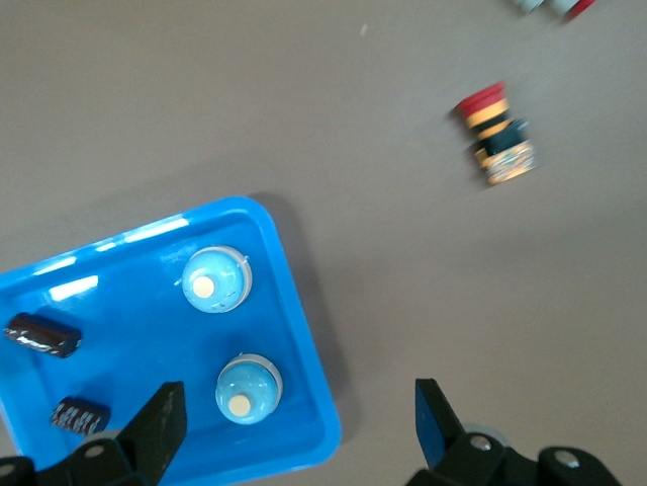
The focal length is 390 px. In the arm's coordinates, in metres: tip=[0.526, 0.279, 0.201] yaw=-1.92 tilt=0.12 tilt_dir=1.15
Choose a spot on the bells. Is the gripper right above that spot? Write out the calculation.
Bells: at (213, 279)
Going straight down, the gripper lands at: (339, 283)
Gap right in the image ≈ -0.106 m
Gap up in the image ≈ 0.011 m
Image right, in the arm's axes = (cos(yaw), sin(yaw)) = (cos(-1.92), sin(-1.92)) = (-0.342, -0.940)
Image up, in the arm's axes = (-sin(yaw), cos(yaw)) = (0.940, -0.342)
Move = gap right × image right + gap up × image up = -0.106 × (-0.342, -0.940) + 0.011 × (0.940, -0.342) = (0.047, 0.096) m
Target = tip + move = (0.526, 0.279) + (0.047, 0.096) = (0.573, 0.375) m
Distance to move = √(0.047² + 0.096²) = 0.107 m
Lined up (within 0.02 m)? 0.107 ≥ 0.02, so no
